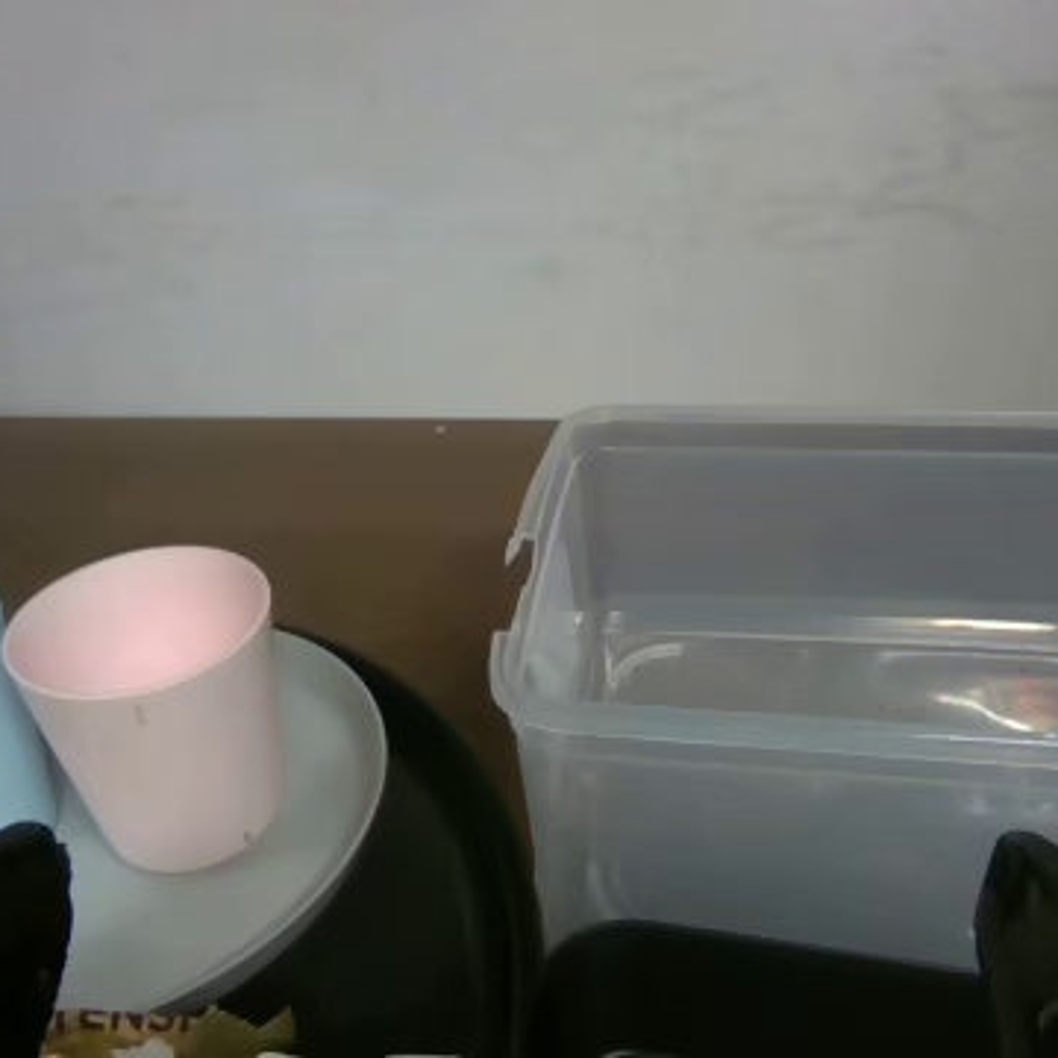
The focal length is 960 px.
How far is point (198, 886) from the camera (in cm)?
30.2
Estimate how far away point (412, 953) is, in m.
0.277
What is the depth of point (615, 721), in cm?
21.2
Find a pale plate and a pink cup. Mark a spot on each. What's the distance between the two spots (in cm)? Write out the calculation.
Pale plate: pixel (177, 936), depth ≈ 28.6 cm
Pink cup: pixel (136, 642), depth ≈ 28.7 cm
Gap across the image ≈ 9.0 cm
Depth gap = 28.7 - 28.6 = 0.1 cm
Total distance = √(gap across the image² + depth gap²) = √(9.0² + 0.1²) = 9.0 cm
